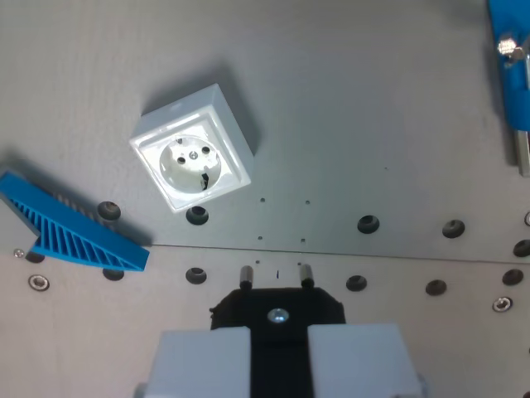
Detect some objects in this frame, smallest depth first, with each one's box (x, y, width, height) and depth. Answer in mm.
white power socket: [130, 85, 123, 127], 344 mm
blue plastic part: [0, 172, 149, 99], 380 mm

